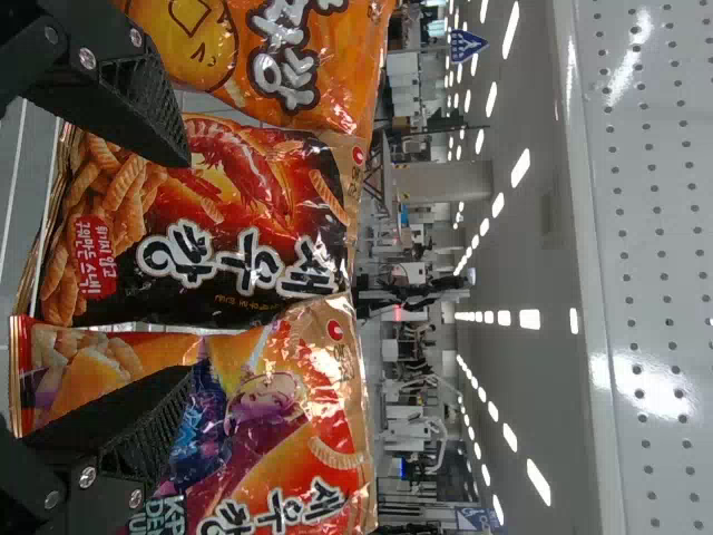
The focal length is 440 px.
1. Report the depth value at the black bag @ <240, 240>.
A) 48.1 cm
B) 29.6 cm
B
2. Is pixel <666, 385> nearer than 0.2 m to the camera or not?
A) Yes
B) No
B
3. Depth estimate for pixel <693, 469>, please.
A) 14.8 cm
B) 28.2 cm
B
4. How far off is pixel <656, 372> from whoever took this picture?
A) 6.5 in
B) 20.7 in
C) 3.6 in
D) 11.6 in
D
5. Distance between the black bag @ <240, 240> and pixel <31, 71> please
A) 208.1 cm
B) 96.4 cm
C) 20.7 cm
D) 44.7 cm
C
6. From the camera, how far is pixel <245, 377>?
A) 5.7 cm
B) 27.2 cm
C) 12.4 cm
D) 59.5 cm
B
